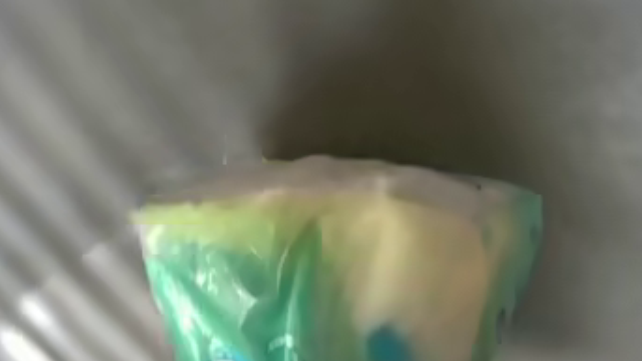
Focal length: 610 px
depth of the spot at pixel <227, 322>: 4 inches.
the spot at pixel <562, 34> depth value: 4 inches.
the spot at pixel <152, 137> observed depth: 5 inches.
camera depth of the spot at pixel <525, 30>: 4 inches.
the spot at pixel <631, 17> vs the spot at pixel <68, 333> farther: The spot at pixel <68, 333>.
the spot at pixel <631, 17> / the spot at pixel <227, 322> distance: 3 inches.
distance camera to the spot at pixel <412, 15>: 4 inches.
